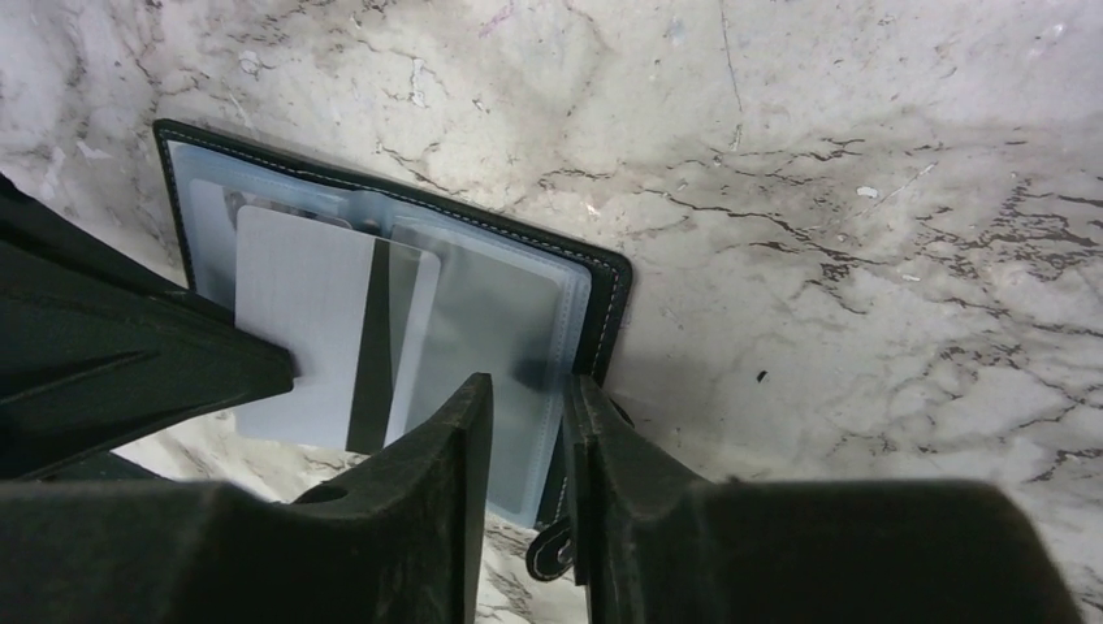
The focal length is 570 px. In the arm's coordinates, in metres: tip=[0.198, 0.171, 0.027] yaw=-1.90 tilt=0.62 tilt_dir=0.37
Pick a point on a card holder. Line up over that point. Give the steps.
Card holder: at (530, 299)
Spot straight below the gripper: (549, 364)
Error right in the picture ≈ -0.005 m
Error up in the picture ≈ 0.018 m
Picture right, in the arm's axes = (cos(yaw), sin(yaw)) = (cos(-1.90), sin(-1.90)) = (-0.323, -0.946)
Picture up, in the arm's axes = (-sin(yaw), cos(yaw)) = (0.946, -0.323)
Move = error right * picture right + error up * picture up = -0.005 * (-0.323, -0.946) + 0.018 * (0.946, -0.323) = (0.019, -0.001) m
New position = tip + move = (0.198, 0.171) + (0.019, -0.001) = (0.217, 0.170) m
Distance to move = sqrt(0.019^2 + (-0.001)^2) = 0.019 m
Lined up to begin with (within 0.02 m)? 0.019 < 0.02, so yes
